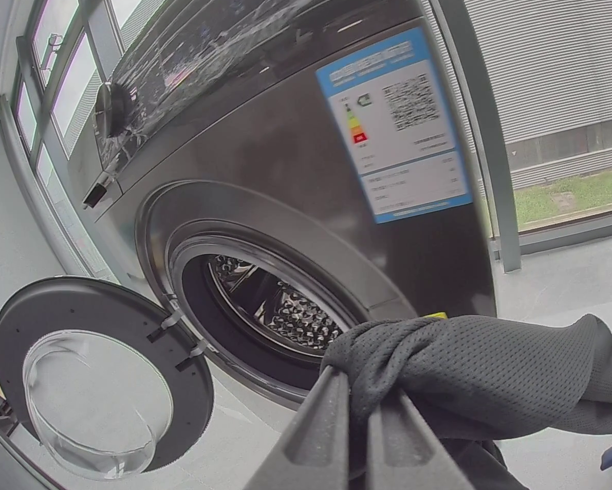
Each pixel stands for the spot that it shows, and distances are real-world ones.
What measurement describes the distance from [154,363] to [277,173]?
1.490 feet

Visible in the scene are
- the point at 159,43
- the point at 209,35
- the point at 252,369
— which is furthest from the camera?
the point at 252,369

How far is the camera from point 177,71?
18.1 centimetres

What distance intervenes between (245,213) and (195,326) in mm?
326

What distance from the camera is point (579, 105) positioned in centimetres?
51.5

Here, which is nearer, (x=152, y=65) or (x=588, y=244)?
(x=152, y=65)

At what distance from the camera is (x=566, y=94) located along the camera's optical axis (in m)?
0.522

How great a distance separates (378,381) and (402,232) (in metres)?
0.131

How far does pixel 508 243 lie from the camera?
29.47 inches

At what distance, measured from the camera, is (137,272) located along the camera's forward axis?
0.465 m

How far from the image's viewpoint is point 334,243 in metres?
0.220

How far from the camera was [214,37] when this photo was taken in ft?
0.497

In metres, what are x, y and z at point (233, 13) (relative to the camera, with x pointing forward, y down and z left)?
(0.137, -0.149, 0.054)

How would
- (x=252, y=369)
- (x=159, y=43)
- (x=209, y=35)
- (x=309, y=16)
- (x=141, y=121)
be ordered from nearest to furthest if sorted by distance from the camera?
1. (x=309, y=16)
2. (x=209, y=35)
3. (x=159, y=43)
4. (x=141, y=121)
5. (x=252, y=369)

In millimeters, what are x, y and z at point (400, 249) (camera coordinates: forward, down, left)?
(192, 4, -71)

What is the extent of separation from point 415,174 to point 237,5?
163 millimetres

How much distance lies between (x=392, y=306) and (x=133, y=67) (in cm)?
33.9

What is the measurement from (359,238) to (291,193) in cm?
6.4

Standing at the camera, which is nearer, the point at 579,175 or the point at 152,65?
the point at 152,65

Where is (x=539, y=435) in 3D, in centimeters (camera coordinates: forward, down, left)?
(37.0, 43.5, -47.9)

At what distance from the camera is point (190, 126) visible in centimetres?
21.3

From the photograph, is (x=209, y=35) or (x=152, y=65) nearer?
(x=209, y=35)

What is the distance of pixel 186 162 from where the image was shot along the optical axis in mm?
242
